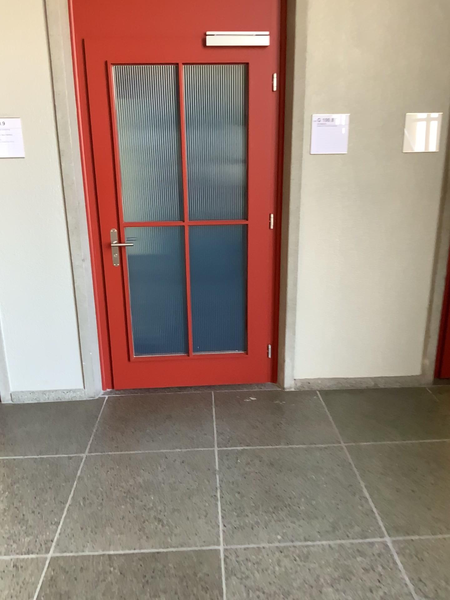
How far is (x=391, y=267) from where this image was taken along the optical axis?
3115 mm

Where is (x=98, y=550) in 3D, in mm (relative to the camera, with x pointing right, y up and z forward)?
(-504, -1034, 2002)

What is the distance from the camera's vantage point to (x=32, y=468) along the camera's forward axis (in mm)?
2502

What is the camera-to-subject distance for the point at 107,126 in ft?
9.43

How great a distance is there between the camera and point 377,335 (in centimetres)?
325

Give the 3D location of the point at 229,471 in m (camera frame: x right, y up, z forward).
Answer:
(0.03, -0.88, 2.47)

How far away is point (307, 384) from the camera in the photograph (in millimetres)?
3312

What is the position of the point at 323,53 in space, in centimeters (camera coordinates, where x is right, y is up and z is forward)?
(55, 131, 273)

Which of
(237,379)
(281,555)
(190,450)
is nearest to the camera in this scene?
(281,555)

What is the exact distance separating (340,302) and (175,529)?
1700 millimetres

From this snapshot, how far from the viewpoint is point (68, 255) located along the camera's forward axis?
9.74 ft

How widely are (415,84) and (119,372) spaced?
2.49 metres

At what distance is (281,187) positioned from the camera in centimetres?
297

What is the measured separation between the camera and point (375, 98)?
2.82m

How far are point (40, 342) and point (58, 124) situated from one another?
131 cm

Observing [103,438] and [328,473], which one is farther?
[103,438]

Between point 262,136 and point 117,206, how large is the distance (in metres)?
0.96

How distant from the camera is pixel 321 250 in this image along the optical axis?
3061mm

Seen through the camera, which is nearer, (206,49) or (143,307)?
(206,49)

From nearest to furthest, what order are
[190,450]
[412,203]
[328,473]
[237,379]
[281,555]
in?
[281,555], [328,473], [190,450], [412,203], [237,379]

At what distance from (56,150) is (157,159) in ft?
1.88

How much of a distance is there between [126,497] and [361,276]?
1.86 meters
